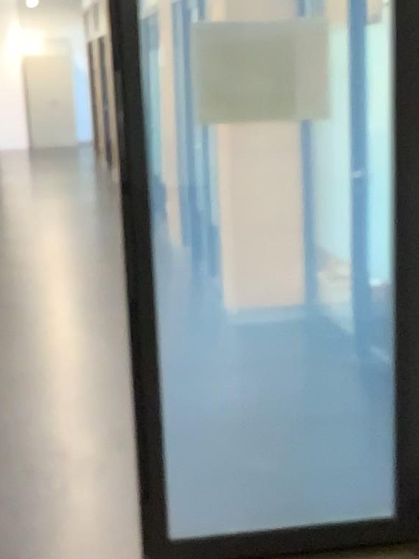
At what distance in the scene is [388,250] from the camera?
371cm

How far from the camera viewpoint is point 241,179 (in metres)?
3.61

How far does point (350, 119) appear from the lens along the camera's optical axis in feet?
11.9

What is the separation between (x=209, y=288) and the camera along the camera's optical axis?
3.65m

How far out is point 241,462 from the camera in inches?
147

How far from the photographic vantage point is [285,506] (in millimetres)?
3809

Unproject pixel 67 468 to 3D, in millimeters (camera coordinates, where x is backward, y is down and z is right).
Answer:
(-4696, 758, -569)

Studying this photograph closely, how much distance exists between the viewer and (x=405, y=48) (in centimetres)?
357

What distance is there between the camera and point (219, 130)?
141 inches

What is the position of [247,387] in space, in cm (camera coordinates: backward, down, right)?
(-370, 34, 12)

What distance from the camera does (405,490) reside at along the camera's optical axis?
3865mm
